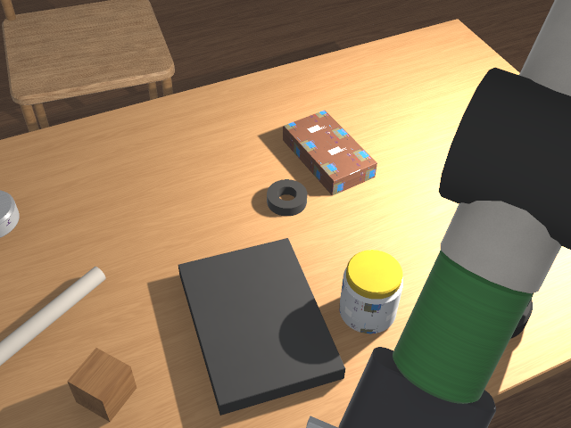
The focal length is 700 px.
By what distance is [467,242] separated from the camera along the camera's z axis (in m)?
0.39

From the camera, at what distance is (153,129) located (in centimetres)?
126.7

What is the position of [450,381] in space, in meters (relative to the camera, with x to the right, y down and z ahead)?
(0.096, 0.098, 0.406)

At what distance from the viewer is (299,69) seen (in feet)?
4.58

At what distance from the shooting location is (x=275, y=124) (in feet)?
4.21

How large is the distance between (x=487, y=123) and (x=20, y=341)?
76.6cm

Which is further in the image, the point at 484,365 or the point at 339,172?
the point at 339,172

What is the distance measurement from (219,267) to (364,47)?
662 millimetres

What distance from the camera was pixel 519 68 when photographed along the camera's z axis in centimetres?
272.8

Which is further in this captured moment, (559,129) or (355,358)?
(355,358)

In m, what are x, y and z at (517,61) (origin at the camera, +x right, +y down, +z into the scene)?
(0.924, -0.605, 2.757)

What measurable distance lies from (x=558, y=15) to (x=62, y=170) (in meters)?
0.95

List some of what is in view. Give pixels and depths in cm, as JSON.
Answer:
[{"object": "jar", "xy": [371, 292], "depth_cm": 91.0}, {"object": "box", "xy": [329, 152], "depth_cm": 118.0}]

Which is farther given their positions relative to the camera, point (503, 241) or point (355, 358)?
point (355, 358)

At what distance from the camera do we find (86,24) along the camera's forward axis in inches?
81.00

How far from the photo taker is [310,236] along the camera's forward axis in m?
1.10

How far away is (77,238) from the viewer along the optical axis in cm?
108.9

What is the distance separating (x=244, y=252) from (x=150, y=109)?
415 mm
